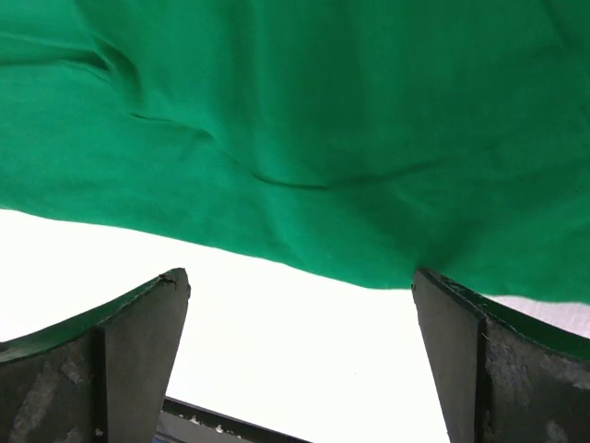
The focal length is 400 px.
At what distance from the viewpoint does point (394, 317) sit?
8.89 inches

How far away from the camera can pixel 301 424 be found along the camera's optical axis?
303 millimetres

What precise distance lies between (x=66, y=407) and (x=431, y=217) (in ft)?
0.514

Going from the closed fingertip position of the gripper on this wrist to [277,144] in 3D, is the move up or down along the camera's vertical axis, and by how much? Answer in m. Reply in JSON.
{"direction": "up", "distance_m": 0.056}

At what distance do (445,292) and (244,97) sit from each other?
0.399ft

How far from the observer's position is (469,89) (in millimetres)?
154

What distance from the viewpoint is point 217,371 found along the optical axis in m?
0.311

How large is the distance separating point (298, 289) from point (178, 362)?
148mm

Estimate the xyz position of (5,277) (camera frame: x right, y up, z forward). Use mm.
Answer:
(-259, -50, 357)

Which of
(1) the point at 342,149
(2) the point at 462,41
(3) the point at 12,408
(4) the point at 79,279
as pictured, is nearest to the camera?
(3) the point at 12,408

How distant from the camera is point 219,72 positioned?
180mm

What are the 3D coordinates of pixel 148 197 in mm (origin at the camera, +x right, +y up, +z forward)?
(-82, 13, 225)

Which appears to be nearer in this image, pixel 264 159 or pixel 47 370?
pixel 47 370

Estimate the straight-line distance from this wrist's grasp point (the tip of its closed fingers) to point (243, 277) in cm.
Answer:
11.1

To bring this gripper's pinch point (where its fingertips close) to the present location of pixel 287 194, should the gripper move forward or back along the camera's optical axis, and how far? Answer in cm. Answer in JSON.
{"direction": "forward", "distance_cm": 4.6}

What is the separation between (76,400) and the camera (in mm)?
77

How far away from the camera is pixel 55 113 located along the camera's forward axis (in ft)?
0.729

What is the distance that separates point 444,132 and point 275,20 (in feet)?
0.271

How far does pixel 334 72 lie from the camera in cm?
16.6

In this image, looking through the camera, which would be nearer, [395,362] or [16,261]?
[395,362]

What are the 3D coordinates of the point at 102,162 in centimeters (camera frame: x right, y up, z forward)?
(-10.9, 3.3, 22.7)

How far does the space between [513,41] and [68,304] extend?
1.194ft

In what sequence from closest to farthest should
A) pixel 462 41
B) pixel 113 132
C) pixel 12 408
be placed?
pixel 12 408
pixel 462 41
pixel 113 132

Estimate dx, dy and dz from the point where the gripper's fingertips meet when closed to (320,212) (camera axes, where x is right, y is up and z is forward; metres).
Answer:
(0.012, 0.025, 0.047)

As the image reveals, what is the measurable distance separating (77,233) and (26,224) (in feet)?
0.172

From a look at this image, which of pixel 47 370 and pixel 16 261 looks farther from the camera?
pixel 16 261

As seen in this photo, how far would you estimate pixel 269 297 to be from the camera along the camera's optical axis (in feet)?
0.835
